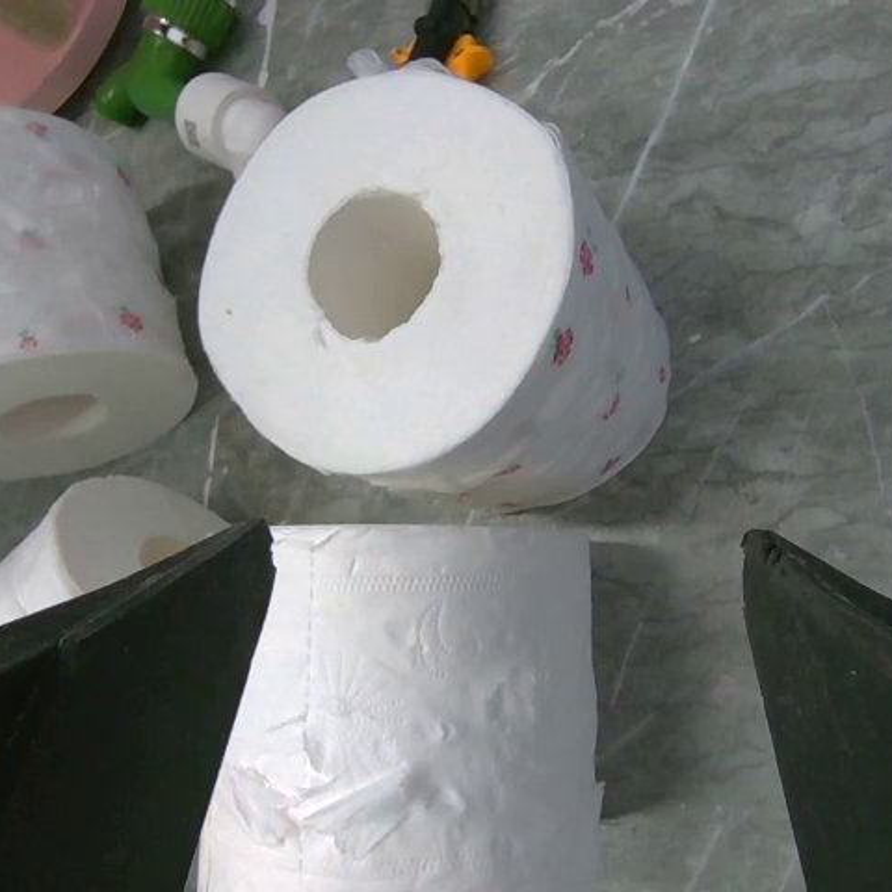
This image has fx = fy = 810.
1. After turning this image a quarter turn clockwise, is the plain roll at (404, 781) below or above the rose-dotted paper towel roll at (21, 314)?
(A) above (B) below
B
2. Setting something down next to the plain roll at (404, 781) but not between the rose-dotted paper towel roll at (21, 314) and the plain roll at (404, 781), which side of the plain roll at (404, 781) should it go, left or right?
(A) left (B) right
B
